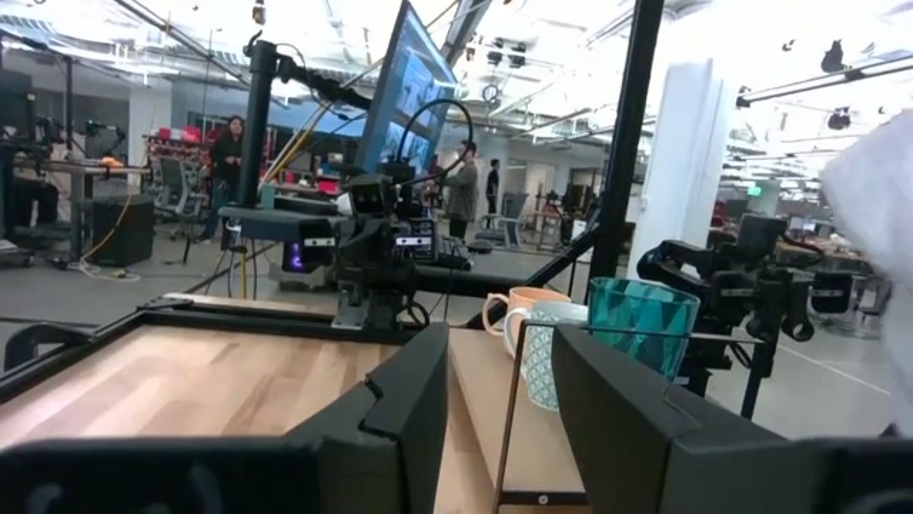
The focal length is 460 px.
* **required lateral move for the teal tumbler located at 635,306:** right
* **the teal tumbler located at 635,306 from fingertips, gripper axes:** right: 12.5 cm; down: 10.0 cm; forward: 23.1 cm
